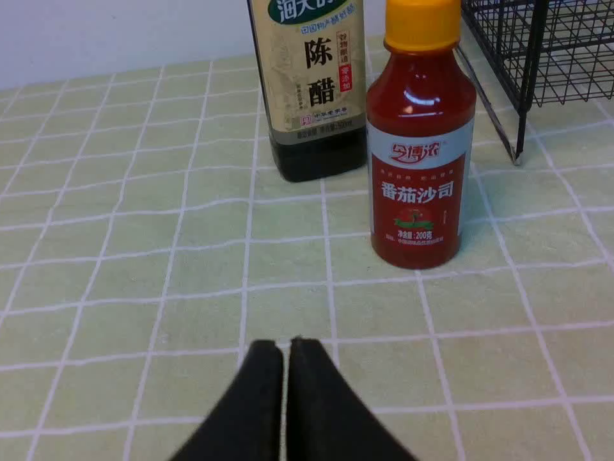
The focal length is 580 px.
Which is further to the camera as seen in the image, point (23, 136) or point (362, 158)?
point (23, 136)

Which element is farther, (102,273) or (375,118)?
(102,273)

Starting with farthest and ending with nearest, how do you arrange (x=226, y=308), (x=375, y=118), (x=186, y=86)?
(x=186, y=86)
(x=226, y=308)
(x=375, y=118)

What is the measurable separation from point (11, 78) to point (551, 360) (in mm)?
544

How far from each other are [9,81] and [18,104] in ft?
0.153

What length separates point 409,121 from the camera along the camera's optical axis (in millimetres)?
264

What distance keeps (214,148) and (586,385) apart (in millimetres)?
296

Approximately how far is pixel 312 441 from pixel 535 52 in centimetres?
30.6

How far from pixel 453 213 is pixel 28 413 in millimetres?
237

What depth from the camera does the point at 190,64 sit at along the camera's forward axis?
0.562 meters

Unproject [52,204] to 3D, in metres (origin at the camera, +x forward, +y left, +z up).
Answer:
(0.410, 0.184, 0.019)

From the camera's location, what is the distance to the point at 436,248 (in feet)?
1.034

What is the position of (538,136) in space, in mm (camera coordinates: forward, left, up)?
(407, -158, 64)

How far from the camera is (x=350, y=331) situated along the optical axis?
29.7 centimetres

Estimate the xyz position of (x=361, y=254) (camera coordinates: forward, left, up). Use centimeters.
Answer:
(33.9, -3.1, -1.4)

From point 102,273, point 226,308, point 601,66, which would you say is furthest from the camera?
point 601,66

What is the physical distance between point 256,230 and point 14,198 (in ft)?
0.643

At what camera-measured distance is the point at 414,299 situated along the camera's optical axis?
309 mm

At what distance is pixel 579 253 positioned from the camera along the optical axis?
32.3cm

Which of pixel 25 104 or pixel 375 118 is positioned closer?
pixel 375 118

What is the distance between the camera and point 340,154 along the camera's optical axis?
15.33 inches

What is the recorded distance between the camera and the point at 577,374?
10.54 inches

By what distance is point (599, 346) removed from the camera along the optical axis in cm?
27.8
